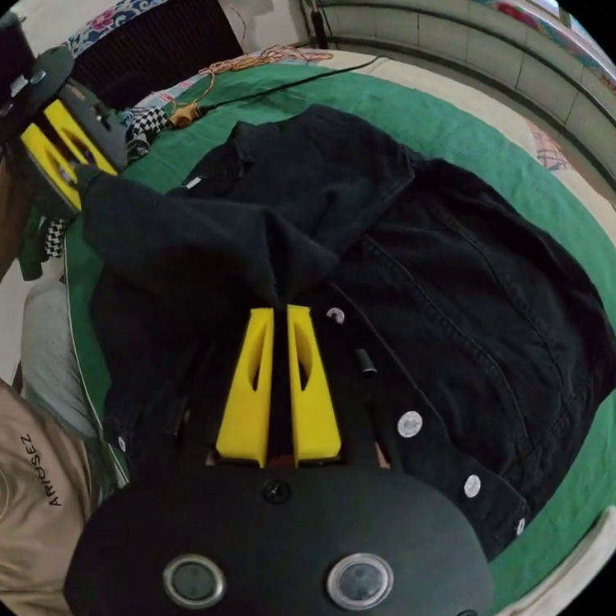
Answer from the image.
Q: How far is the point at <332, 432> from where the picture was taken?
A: around 6.3 centimeters
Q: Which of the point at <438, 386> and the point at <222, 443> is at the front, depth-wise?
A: the point at <222, 443>
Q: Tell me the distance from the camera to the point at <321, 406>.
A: around 7.0 centimeters
